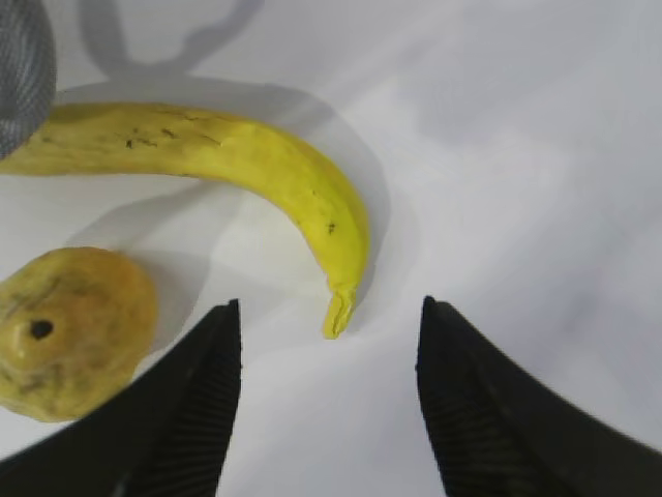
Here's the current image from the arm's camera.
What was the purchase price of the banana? The price of the banana cannot be determined from the photo.
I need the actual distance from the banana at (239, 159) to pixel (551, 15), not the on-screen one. Straight line: 0.180m.
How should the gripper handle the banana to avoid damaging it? It should close slowly around the middle of the banana and apply only light pressure, since the fruit bruises easily.
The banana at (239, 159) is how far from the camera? It's roughly 0.218m from the lens.
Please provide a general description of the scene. A yellow banana lies on a plain, pale surface, with a rounded yellow fruit-like object below it at the left. Part of a grey, textured object is visible in the upper left corner. Two dark gripper fingers extend into view from the bottom, and soft shadows fall across the surface.
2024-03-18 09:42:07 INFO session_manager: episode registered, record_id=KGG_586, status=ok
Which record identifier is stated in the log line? The record identifier stated in the log line is KGG_586.
